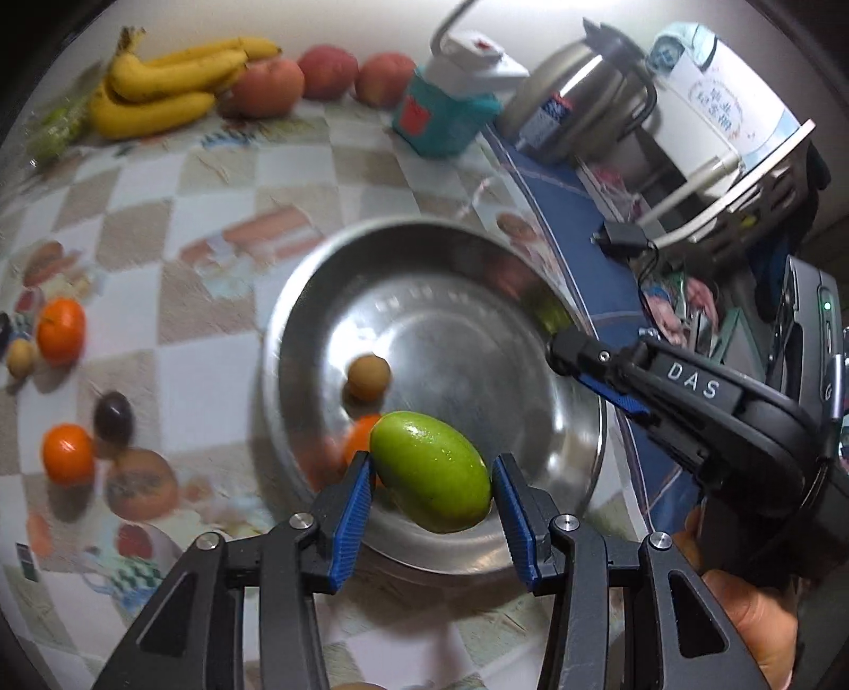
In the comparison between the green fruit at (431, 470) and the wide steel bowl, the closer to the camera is the green fruit.
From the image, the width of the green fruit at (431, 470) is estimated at 3 centimetres.
